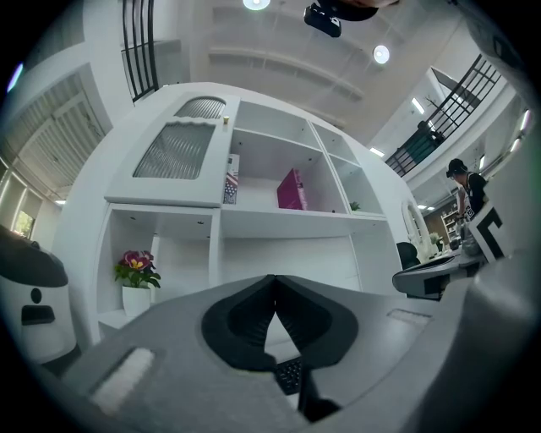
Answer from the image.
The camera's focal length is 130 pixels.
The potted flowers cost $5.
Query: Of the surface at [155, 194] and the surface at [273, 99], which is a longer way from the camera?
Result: surface at [273, 99]
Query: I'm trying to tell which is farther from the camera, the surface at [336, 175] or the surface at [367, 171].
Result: surface at [367, 171]
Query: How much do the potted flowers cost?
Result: The potted flowers cost $5.
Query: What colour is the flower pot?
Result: White
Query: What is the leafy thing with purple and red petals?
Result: It is a potted plant with flowers.
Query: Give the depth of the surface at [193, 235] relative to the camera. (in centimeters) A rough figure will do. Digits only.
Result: 37
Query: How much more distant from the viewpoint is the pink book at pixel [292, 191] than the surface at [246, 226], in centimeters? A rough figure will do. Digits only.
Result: 14
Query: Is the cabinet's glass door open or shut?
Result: Shut
